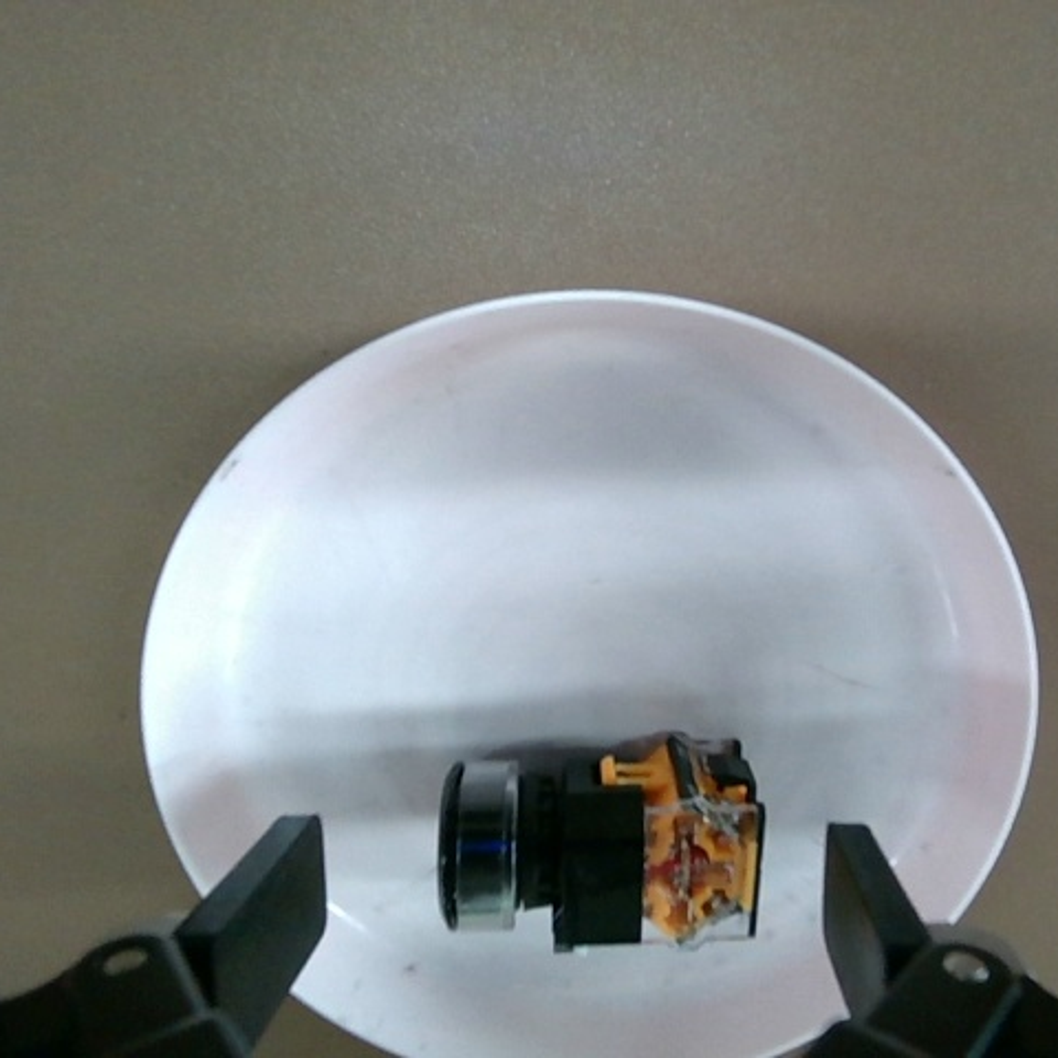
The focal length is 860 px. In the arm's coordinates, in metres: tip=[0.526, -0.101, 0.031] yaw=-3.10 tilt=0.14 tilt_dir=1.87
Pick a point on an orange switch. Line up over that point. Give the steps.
Orange switch: at (600, 851)
Where the gripper would land: (582, 813)
Gap right in the picture ≈ 0.003 m
Gap up in the picture ≈ -0.006 m
Picture right, in the arm's axes = (cos(yaw), sin(yaw)) = (cos(-3.10), sin(-3.10)) = (-0.999, -0.042)
Picture up, in the arm's axes = (-sin(yaw), cos(yaw)) = (0.042, -0.999)
Move = gap right * picture right + gap up * picture up = 0.003 * (-0.999, -0.042) + (-0.006) * (0.042, -0.999) = (-0.003, 0.006) m
Goal = tip + move = (0.526, -0.101) + (-0.003, 0.006) = (0.523, -0.095) m
Length of the move = sqrt((-0.003)^2 + 0.006^2) = 0.007 m
Lined up before the move (within 0.02 m)? 0.007 < 0.02, so yes
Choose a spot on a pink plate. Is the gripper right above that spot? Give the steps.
Pink plate: at (591, 505)
Where the gripper would land: (582, 813)
Gap right in the picture ≈ 0.002 m
Gap up in the picture ≈ 0.059 m
Picture right, in the arm's axes = (cos(yaw), sin(yaw)) = (cos(-3.10), sin(-3.10)) = (-0.999, -0.042)
Picture up, in the arm's axes = (-sin(yaw), cos(yaw)) = (0.042, -0.999)
Move = gap right * picture right + gap up * picture up = 0.002 * (-0.999, -0.042) + 0.059 * (0.042, -0.999) = (0.000, -0.059) m
Goal = tip + move = (0.526, -0.101) + (0.000, -0.059) = (0.526, -0.160) m
Length of the move = sqrt(0.000^2 + (-0.059)^2) = 0.059 m
Lined up (within 0.02 m)? 0.059 >= 0.02, so no
